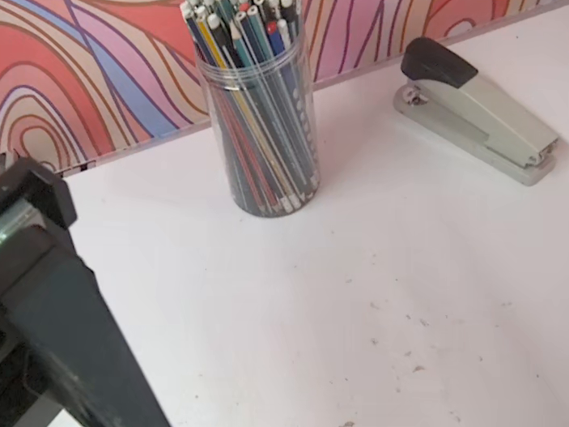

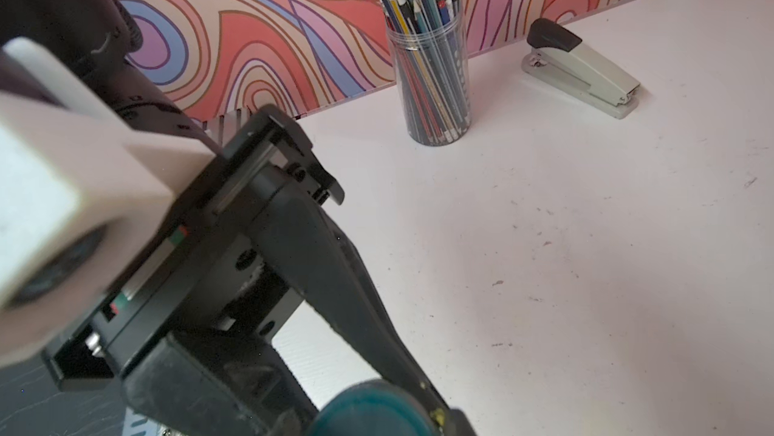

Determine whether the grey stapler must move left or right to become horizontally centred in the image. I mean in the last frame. left
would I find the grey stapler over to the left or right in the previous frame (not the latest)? right
